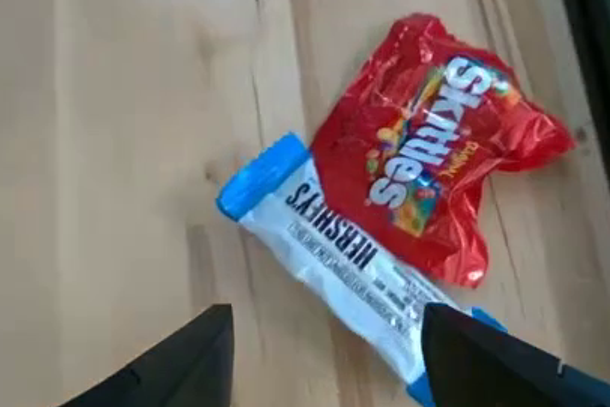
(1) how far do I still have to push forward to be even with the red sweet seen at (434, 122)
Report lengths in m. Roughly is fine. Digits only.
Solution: 0.06
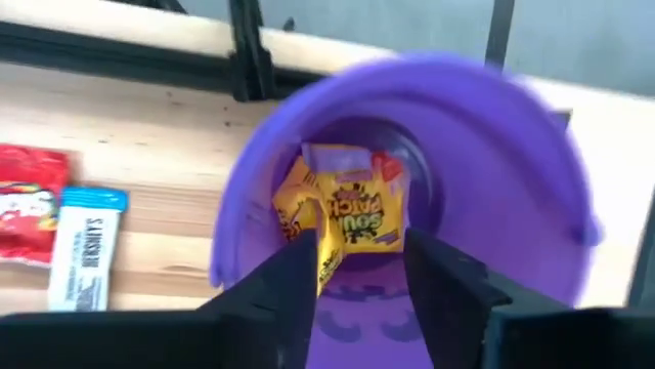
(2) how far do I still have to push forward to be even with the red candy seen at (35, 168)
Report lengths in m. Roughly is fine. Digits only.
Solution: 0.09
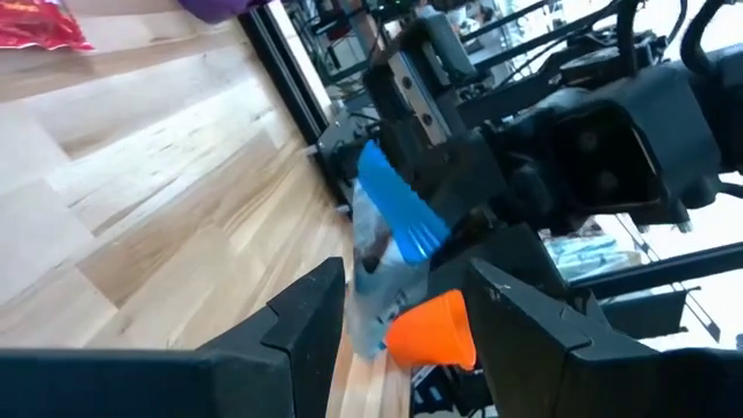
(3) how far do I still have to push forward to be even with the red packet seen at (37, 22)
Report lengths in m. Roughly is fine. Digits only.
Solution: 0.17
